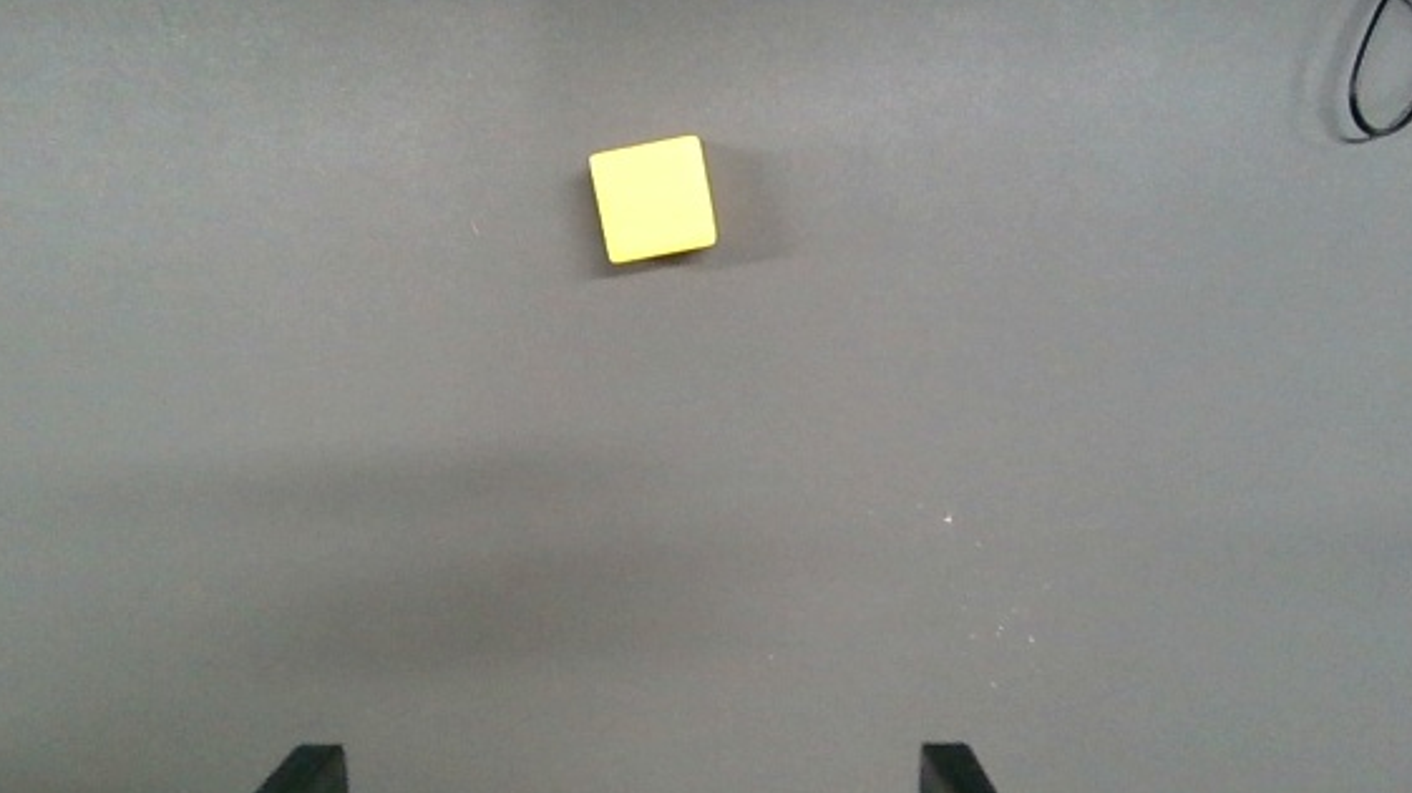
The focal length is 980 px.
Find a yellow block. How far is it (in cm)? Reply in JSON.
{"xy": [653, 190], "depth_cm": 44.1}
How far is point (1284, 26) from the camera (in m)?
0.46
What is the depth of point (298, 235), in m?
0.50
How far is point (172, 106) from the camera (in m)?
0.49
